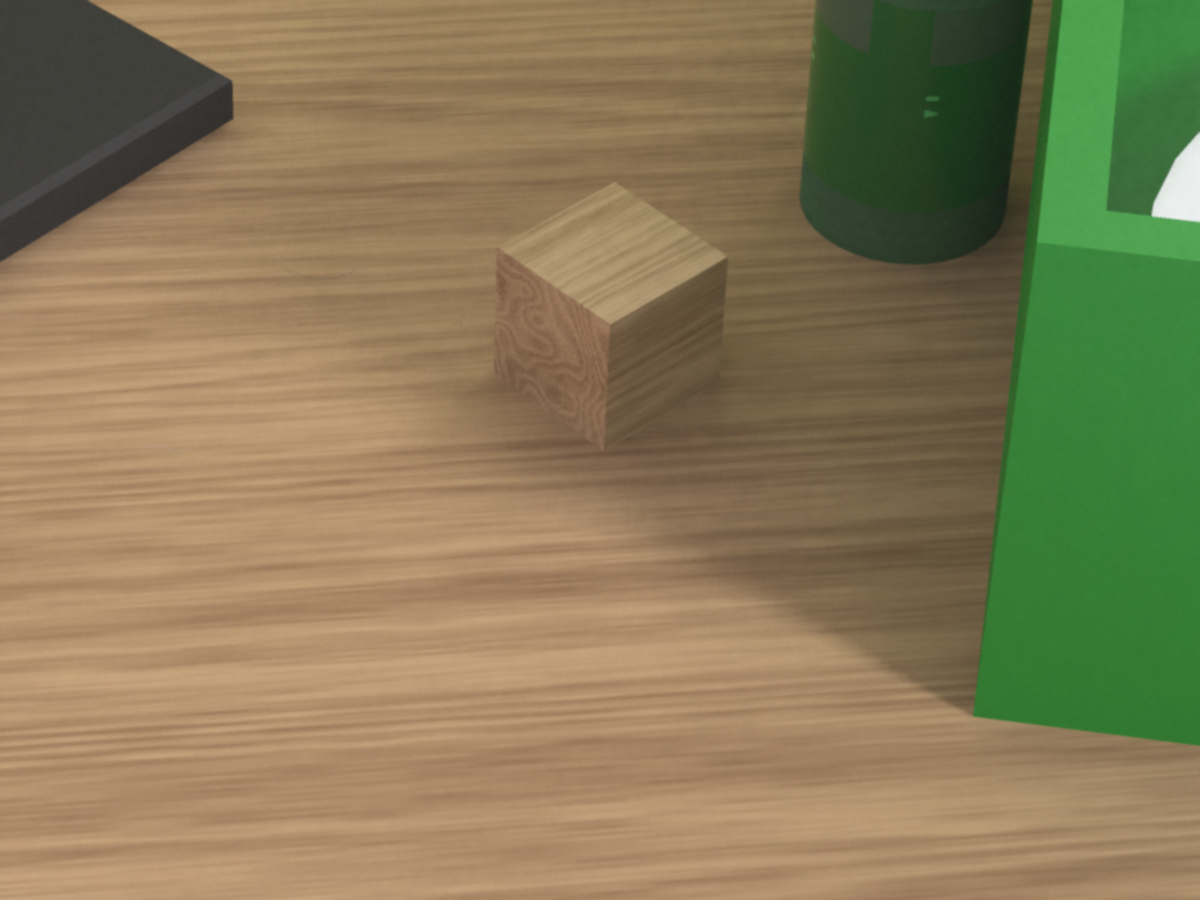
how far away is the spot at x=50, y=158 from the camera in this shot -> Roughly 90.3 cm.
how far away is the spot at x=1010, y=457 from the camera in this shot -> Roughly 75.3 cm.
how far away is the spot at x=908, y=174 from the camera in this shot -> Roughly 89.2 cm.
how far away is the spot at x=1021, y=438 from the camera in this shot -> Roughly 75.0 cm.
